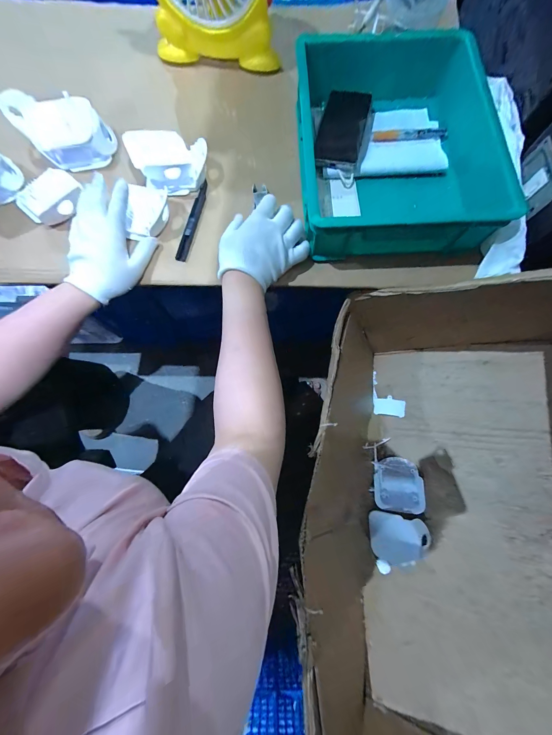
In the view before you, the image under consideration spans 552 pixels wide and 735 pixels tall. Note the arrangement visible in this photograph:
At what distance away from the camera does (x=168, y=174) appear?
411 mm

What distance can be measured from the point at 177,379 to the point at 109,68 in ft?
2.344

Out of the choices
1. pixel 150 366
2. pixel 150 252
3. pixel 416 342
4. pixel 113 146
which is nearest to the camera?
pixel 150 252

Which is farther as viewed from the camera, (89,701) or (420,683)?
(420,683)

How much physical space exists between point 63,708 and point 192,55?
796 millimetres

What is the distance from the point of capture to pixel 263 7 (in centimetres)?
43.1

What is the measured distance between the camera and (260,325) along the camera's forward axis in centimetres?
37.2

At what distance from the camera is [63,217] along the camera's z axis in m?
0.412

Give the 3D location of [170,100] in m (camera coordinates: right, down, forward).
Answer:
(-0.210, -0.529, 0.541)

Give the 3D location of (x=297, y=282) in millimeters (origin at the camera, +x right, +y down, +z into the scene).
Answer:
(32, -127, 407)

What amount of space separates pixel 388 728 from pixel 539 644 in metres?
0.324

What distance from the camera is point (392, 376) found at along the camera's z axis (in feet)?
2.040

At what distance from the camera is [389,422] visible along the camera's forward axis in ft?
1.977

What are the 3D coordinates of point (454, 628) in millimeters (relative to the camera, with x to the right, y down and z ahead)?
(309, 451, 472)

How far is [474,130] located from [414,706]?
0.927 metres

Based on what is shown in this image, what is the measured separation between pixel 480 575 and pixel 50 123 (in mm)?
1008

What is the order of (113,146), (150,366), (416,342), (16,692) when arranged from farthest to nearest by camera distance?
(150,366) → (416,342) → (113,146) → (16,692)

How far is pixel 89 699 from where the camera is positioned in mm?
105

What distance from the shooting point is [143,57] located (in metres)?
0.502

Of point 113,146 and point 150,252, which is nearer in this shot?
point 150,252

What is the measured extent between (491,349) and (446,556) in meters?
0.395

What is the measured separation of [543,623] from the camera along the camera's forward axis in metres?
0.417

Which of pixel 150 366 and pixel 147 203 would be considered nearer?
pixel 147 203
